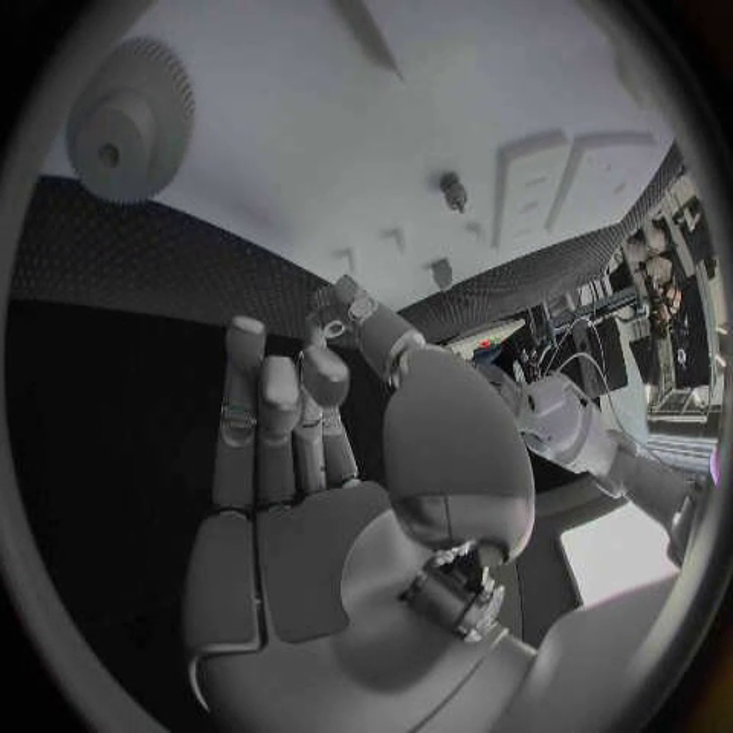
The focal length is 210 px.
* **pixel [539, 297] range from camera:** 16 inches
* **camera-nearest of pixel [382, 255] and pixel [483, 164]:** pixel [483, 164]
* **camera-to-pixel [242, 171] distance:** 3 inches
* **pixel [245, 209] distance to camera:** 4 inches
